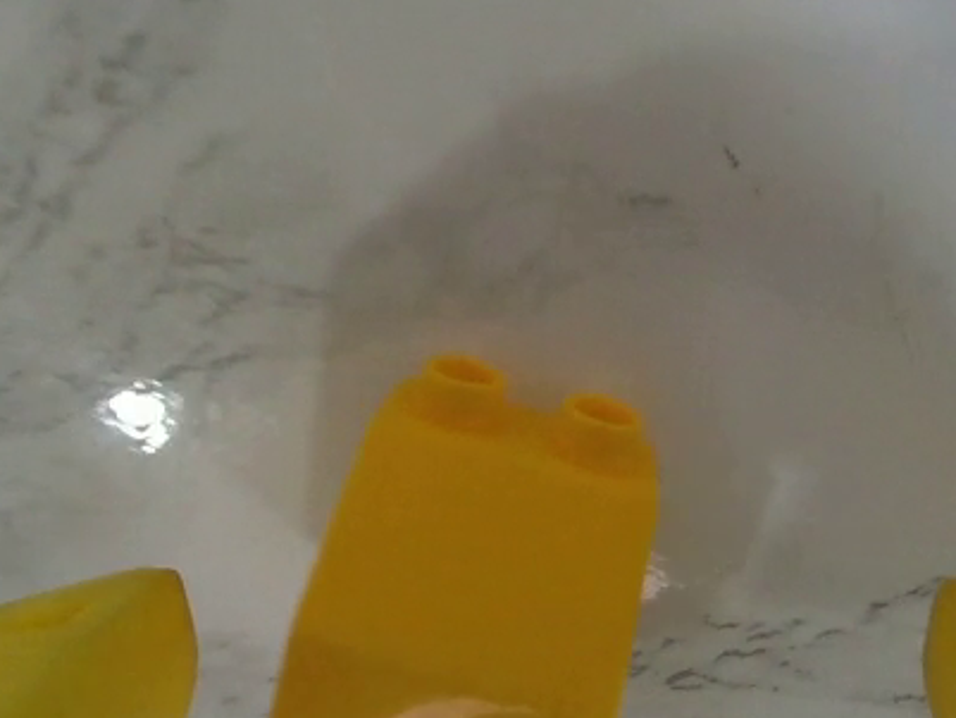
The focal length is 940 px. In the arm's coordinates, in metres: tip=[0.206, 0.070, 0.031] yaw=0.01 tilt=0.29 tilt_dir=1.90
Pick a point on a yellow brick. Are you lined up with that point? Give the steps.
Yellow brick: at (468, 604)
Where the gripper would land: (560, 625)
Error right in the picture ≈ -0.009 m
Error up in the picture ≈ 0.003 m
Picture right, in the arm's axes = (cos(yaw), sin(yaw)) = (cos(0.01), sin(0.01)) = (1.000, 0.010)
Picture up, in the arm's axes = (-sin(yaw), cos(yaw)) = (-0.010, 1.000)
Move = error right × picture right + error up × picture up = -0.009 × (1.000, 0.010) + 0.003 × (-0.010, 1.000) = (-0.009, 0.003) m
Target = tip + move = (0.206, 0.070) + (-0.009, 0.003) = (0.197, 0.073) m
Length of the move = √((-0.009)² + 0.003²) = 0.009 m
Lined up (within 0.02 m)? 0.009 < 0.02, so yes
